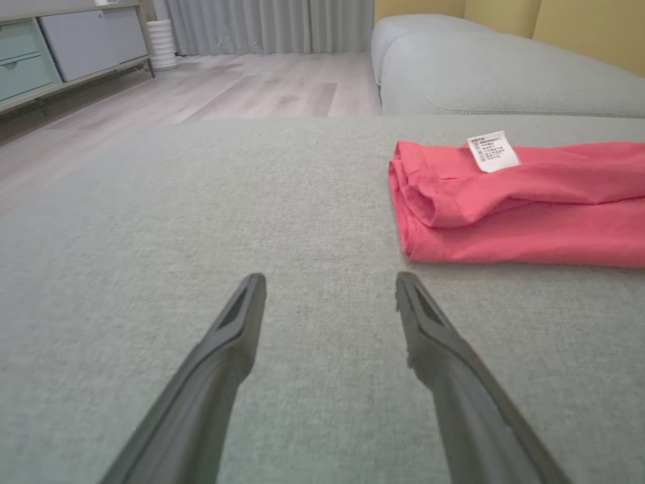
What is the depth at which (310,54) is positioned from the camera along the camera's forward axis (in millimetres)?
3238

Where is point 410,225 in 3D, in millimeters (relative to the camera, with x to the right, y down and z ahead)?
(52, -10, 195)

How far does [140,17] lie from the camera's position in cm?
240.9

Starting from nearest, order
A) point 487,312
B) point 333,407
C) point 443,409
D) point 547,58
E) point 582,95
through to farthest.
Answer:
point 443,409
point 333,407
point 487,312
point 582,95
point 547,58

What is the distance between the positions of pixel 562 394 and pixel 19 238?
0.358 meters

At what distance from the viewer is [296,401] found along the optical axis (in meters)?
0.140

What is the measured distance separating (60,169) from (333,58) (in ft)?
8.097

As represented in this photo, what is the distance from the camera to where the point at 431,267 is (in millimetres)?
187

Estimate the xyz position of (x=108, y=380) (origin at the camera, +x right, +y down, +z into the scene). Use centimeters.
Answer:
(-10.2, 6.6, 15.2)

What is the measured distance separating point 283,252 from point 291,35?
3.686m

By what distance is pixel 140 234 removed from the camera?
0.754ft

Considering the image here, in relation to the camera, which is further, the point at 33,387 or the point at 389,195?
the point at 389,195

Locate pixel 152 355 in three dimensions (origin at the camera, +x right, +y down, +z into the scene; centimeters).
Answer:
(-8.4, 5.6, 16.0)

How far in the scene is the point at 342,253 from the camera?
7.89 inches

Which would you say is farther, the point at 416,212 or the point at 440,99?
the point at 440,99

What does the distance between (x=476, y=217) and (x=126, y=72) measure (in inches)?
133.80

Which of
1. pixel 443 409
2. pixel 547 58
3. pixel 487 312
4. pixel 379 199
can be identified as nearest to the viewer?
pixel 443 409

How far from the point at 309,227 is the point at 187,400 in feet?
0.541

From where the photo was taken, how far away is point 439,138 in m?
0.325

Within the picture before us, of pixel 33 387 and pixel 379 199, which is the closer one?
pixel 33 387

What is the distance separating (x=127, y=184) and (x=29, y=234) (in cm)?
8.3

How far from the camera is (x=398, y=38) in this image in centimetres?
137.3

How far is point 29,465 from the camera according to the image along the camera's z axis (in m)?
0.129
